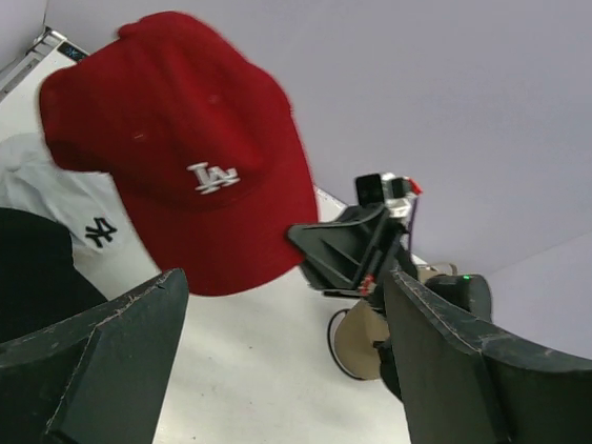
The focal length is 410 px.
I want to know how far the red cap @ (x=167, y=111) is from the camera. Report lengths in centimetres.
About 29 cm.

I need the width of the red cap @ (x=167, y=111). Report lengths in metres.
About 0.22 m.

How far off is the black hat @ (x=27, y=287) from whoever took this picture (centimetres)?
About 41 cm from the camera.

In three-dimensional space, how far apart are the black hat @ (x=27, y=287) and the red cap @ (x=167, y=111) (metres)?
Best guess: 0.26 m.

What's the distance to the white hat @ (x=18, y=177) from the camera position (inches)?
18 in from the camera.

